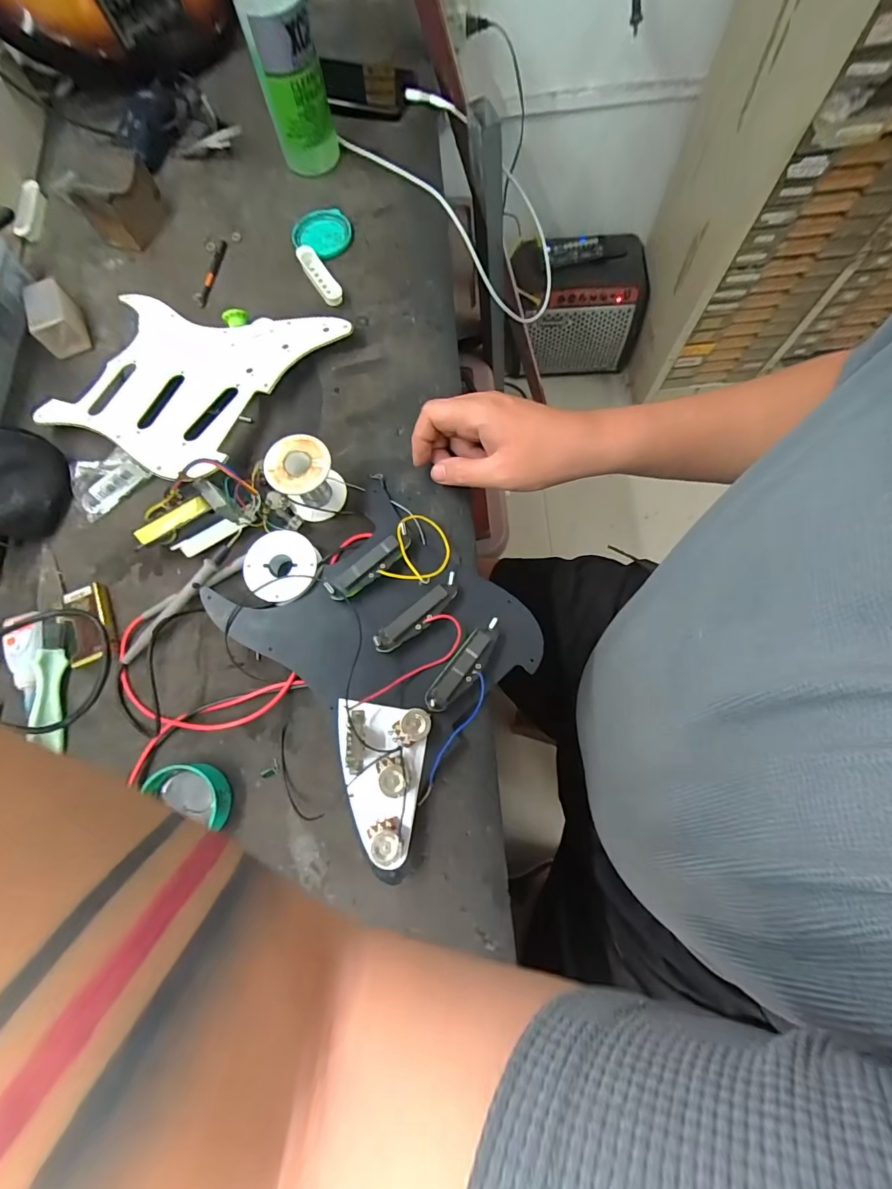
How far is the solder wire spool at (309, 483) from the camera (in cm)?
39.1
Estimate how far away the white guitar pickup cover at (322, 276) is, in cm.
47.3
